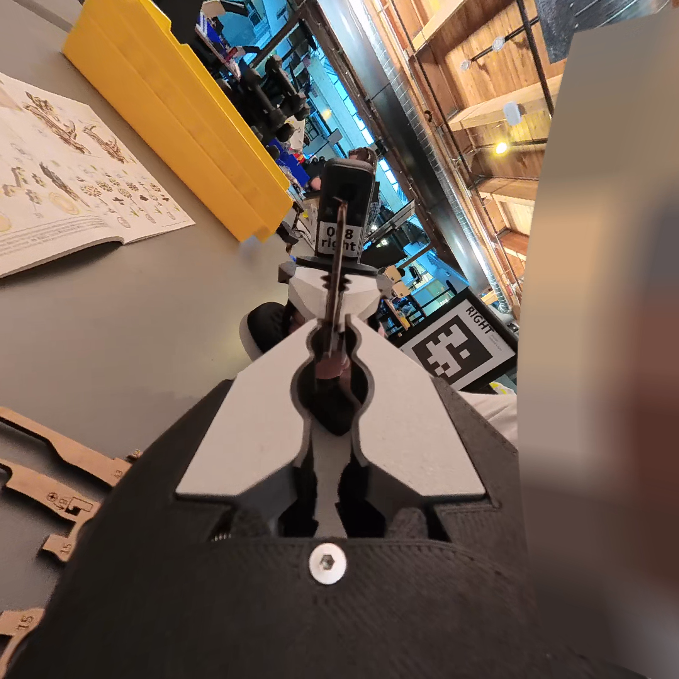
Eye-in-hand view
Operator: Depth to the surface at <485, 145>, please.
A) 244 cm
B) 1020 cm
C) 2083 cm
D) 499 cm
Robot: D
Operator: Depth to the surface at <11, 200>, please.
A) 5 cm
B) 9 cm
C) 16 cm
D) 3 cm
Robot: C
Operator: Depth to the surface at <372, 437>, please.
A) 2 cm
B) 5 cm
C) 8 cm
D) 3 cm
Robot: C
